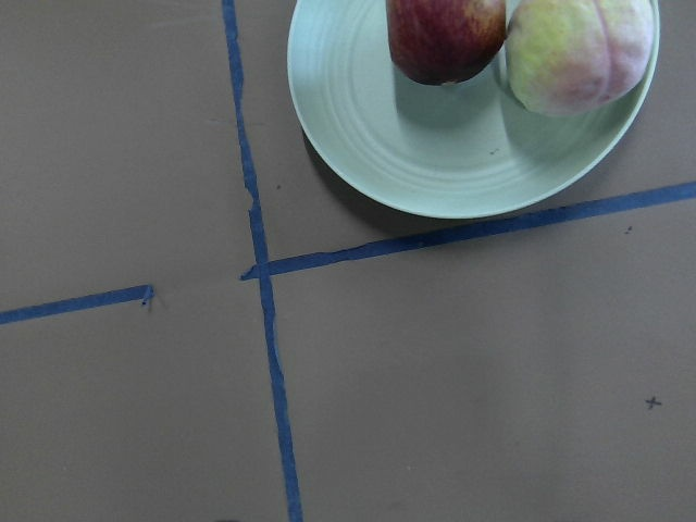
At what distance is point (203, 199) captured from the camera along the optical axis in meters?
0.380

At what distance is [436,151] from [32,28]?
0.359 m

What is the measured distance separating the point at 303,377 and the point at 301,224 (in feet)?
0.359

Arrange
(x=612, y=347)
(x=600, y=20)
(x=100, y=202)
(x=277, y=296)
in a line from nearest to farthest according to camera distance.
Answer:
(x=600, y=20), (x=612, y=347), (x=277, y=296), (x=100, y=202)

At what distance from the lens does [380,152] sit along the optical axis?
0.346 meters

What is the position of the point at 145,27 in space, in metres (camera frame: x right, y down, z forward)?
(-0.163, -0.185, 0.400)

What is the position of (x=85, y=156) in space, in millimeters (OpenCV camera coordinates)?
(-212, -83, 404)

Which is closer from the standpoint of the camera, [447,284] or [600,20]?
[600,20]

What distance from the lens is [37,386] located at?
1.312ft

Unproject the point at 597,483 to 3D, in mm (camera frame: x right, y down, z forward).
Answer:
(155, 140, 313)

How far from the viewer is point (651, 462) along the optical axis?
1.010ft

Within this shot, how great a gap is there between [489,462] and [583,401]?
7.1cm

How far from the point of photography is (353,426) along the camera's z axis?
0.347 meters

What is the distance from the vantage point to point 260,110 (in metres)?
0.376

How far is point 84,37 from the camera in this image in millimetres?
412

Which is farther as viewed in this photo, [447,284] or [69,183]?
[69,183]

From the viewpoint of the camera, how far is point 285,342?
36.0 centimetres

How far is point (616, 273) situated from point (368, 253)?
0.160 meters

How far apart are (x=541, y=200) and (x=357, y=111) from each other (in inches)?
5.46

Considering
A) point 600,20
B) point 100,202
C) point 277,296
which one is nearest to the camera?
point 600,20

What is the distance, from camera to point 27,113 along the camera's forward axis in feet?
1.372

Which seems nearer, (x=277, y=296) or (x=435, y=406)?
(x=435, y=406)

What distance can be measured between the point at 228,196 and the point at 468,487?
0.863ft
